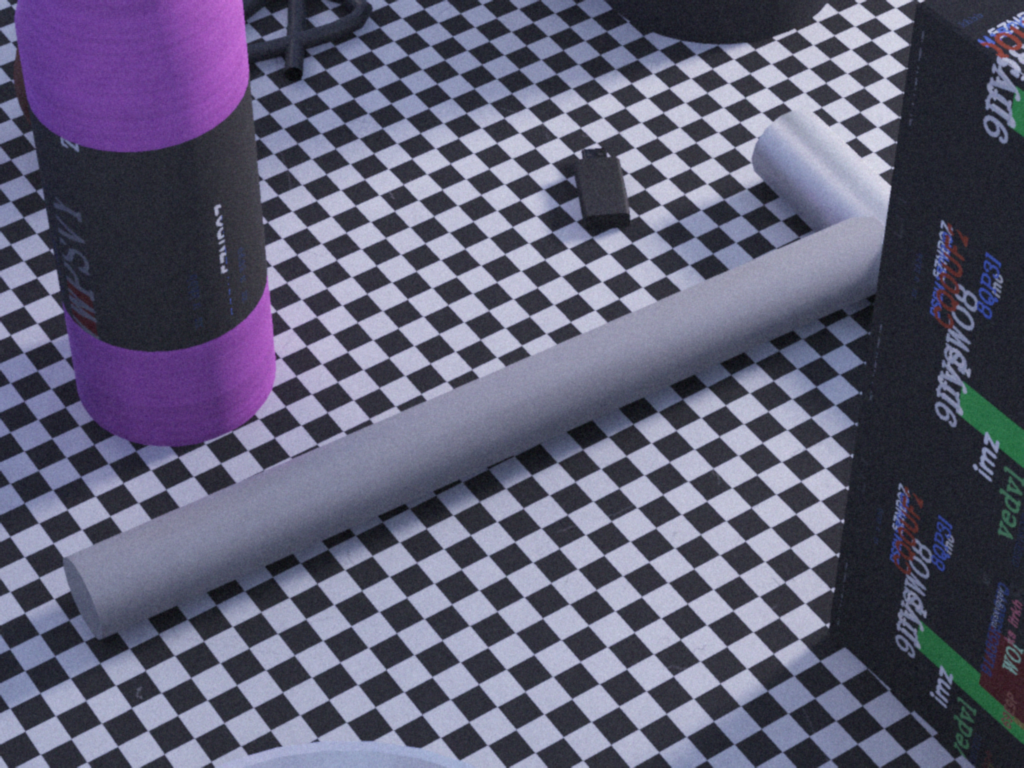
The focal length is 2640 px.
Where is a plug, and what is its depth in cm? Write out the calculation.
Pixel: (601, 190)
Endpoints: (578, 193), (624, 184)
Size in the image = √((624 - 578)² + (193 - 184)²) = 47 px
True size ≈ 1.5 cm
Depth = focal length · true size / size in the image = 2640 · 1.5 / 47 = 84.3 cm
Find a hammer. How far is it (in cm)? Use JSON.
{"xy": [512, 396], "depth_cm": 75.7}
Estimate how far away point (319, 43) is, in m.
0.902
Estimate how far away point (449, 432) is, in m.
0.749
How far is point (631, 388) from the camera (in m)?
0.773
